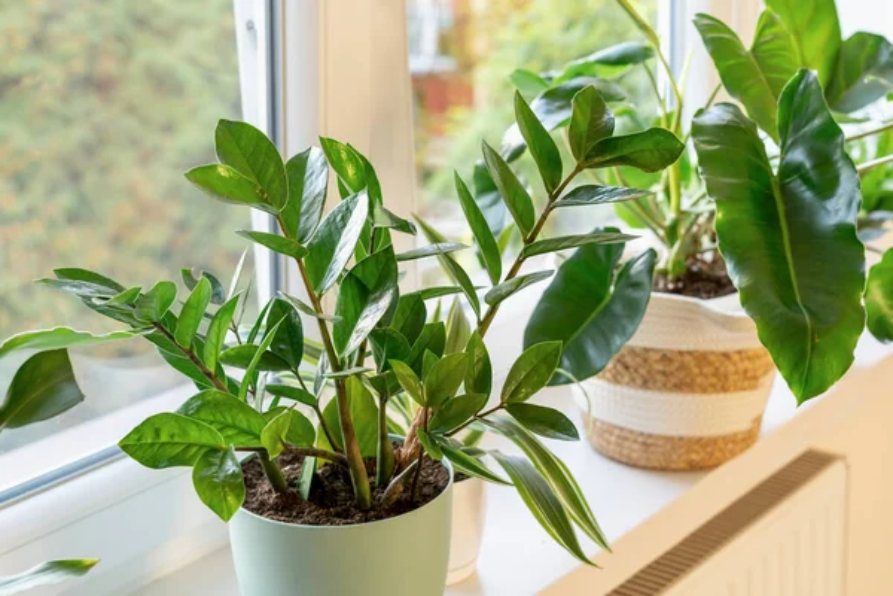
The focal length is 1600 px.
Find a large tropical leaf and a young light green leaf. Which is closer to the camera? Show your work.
Large tropical leaf: pixel (791, 231), depth ≈ 130.2 cm
Young light green leaf: pixel (170, 441), depth ≈ 103.3 cm
Comparison: 103.3 < 130.2
Answer: young light green leaf
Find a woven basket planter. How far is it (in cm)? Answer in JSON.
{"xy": [682, 388], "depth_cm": 155.6}
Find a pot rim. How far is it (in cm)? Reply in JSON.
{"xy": [362, 523], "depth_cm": 111.3}
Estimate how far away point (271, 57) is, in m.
1.436
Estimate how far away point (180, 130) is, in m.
1.389
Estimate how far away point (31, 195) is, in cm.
128.7
